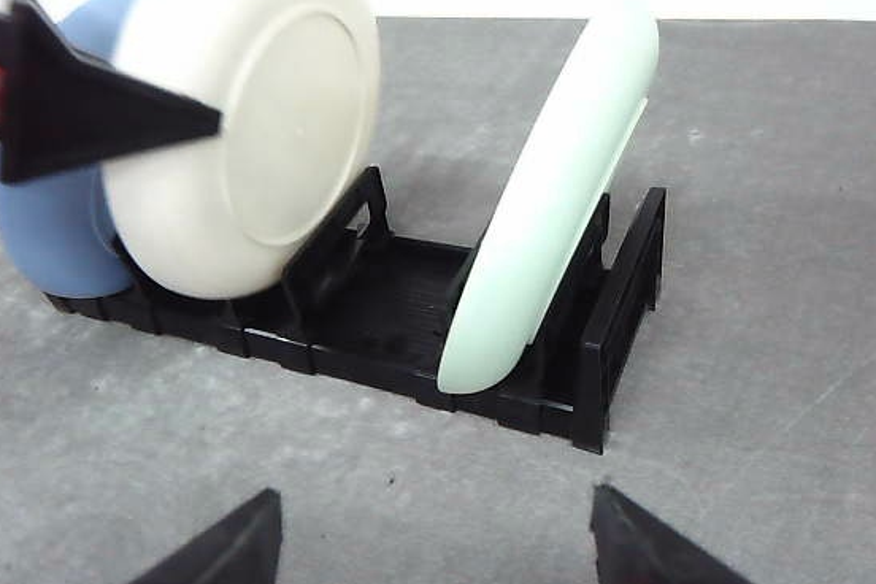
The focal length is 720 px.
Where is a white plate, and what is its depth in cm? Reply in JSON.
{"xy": [576, 142], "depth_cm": 24.9}
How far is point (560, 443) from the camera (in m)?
0.366
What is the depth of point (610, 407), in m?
0.368
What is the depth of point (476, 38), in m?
0.698
